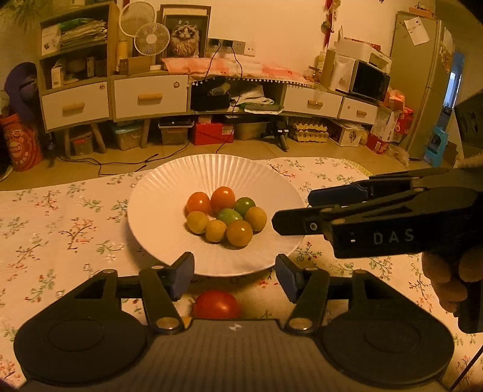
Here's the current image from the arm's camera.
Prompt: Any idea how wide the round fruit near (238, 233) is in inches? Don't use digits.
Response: one inch

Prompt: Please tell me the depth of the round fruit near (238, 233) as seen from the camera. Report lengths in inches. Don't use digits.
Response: nine inches

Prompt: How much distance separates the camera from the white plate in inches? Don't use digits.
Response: ten inches

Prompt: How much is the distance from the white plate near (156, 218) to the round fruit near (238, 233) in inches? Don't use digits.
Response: four inches

